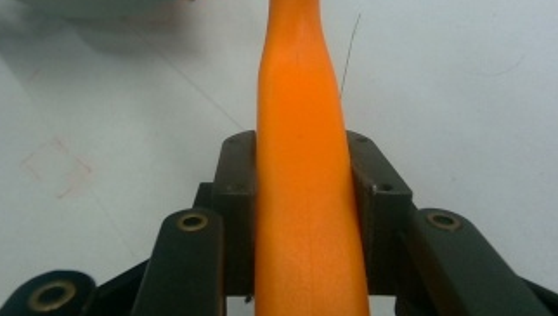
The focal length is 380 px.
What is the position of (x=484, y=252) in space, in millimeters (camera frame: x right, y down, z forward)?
(34, 16, 65)

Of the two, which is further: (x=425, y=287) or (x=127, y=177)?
(x=127, y=177)

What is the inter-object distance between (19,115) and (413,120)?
0.26 metres

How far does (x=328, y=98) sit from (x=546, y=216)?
6.21 inches

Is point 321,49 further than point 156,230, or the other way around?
point 156,230

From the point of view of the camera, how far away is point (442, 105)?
0.23 meters

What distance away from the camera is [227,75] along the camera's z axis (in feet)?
0.85

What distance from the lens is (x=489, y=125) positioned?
0.23 metres

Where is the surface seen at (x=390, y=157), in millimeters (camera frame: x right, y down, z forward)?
(63, -1, 217)

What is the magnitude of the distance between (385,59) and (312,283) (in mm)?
216

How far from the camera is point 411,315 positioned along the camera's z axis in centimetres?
7.3

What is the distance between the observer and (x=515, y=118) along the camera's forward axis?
0.745 feet

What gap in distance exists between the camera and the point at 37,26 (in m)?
0.30

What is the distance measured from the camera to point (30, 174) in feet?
0.72

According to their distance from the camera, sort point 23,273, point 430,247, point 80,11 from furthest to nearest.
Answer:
point 80,11
point 23,273
point 430,247

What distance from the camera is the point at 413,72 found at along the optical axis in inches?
9.90

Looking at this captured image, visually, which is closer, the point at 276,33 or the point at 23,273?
the point at 276,33

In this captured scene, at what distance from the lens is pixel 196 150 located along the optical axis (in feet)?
0.74

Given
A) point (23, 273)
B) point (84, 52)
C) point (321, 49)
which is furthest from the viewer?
point (84, 52)

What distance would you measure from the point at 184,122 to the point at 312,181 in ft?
0.55

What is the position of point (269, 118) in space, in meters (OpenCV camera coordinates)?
(-0.003, -0.010, 0.096)

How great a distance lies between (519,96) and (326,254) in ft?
0.71
